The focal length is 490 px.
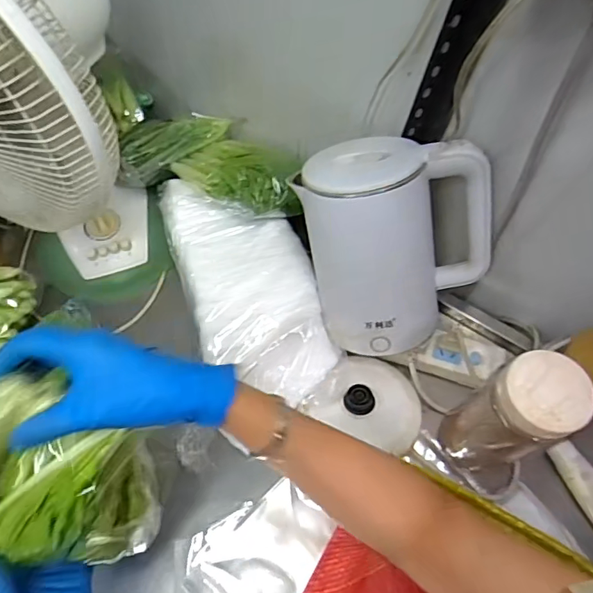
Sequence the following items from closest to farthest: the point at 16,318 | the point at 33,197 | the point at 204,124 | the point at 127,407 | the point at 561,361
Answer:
the point at 127,407, the point at 561,361, the point at 33,197, the point at 16,318, the point at 204,124

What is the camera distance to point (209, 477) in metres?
0.568

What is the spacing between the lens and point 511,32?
0.436m

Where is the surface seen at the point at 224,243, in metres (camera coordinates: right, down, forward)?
(-0.101, -0.074, 0.676)

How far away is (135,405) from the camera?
0.997 ft

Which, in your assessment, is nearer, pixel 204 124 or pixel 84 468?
pixel 84 468

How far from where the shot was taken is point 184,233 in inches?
26.96

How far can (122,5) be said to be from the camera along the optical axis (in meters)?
0.753

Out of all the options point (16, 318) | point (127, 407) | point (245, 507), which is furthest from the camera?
point (16, 318)

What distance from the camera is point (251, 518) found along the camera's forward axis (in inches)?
21.19

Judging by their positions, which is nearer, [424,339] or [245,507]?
[245,507]

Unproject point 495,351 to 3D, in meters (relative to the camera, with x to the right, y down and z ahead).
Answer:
(0.245, 0.068, 0.627)

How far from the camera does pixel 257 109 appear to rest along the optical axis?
2.413ft

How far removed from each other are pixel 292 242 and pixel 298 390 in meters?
0.203

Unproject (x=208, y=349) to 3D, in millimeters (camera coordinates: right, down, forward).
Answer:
(-108, 63, 590)

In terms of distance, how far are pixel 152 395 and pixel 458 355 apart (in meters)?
0.434

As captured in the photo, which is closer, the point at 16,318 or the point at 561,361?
the point at 561,361

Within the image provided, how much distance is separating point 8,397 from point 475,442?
482mm

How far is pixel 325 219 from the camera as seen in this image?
541 mm

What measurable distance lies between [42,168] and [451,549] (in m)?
0.439

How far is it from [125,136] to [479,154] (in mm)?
476

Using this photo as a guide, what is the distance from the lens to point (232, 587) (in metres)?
0.491

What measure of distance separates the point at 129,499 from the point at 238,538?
194mm
